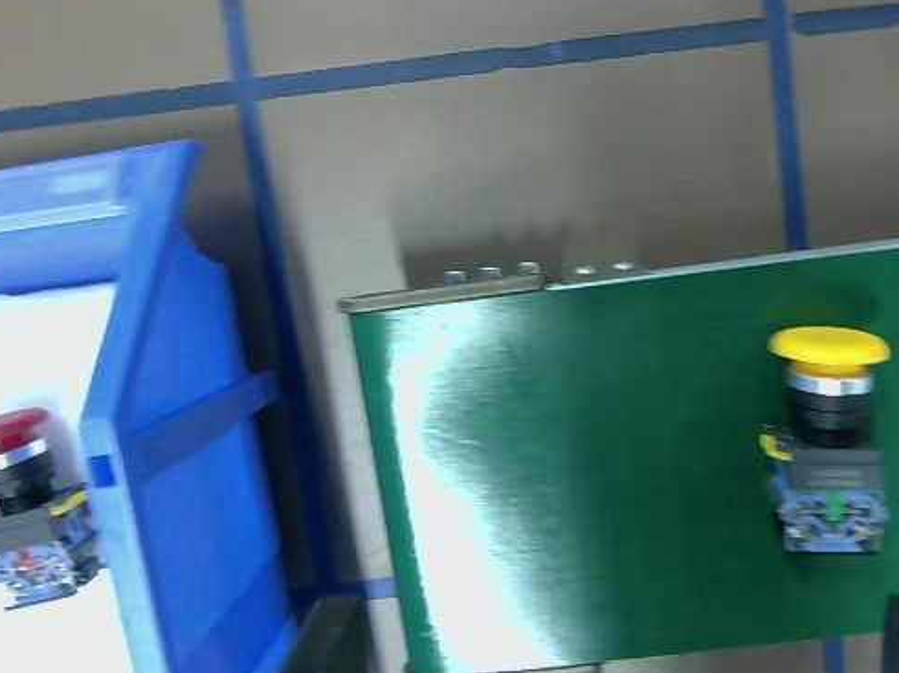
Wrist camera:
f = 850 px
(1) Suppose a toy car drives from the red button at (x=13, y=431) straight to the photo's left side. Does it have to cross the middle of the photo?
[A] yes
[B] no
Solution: [B]
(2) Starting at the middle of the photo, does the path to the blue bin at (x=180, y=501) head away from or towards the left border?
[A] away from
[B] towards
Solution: [B]
